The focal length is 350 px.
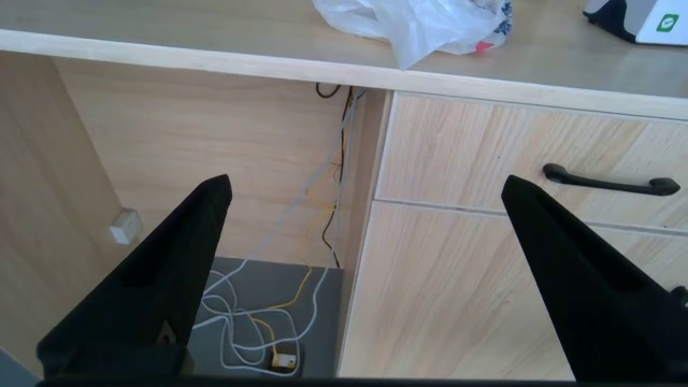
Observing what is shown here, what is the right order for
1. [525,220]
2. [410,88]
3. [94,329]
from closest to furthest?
[94,329]
[525,220]
[410,88]

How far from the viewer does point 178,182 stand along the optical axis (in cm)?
103.3

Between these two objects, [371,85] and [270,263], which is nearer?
[371,85]

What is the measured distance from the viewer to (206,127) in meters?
0.894

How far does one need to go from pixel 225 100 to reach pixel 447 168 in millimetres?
654

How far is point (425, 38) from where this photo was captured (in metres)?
0.260

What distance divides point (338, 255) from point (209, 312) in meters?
0.445

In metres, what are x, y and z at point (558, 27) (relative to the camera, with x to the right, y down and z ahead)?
(0.254, -0.200, 0.408)

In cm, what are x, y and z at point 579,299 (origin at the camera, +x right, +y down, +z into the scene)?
(6.0, 2.5, 8.8)

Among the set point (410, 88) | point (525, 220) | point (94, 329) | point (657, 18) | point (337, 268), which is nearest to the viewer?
point (94, 329)

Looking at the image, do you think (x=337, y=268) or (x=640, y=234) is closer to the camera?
(x=640, y=234)

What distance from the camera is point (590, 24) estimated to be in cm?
43.1

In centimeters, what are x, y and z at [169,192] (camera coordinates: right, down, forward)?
(-51.8, -1.6, 106.5)

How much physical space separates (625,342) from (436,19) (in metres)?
0.247

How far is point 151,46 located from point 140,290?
0.275 meters

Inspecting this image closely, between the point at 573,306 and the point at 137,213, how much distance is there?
4.173 ft

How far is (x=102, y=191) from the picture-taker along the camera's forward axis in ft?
3.358

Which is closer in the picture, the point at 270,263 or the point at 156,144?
the point at 156,144

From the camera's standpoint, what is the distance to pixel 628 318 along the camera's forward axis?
0.073 m

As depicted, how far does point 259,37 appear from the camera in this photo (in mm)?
312

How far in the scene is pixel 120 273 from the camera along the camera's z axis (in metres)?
0.081

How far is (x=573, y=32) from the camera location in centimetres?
39.8

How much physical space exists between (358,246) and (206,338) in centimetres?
81.6
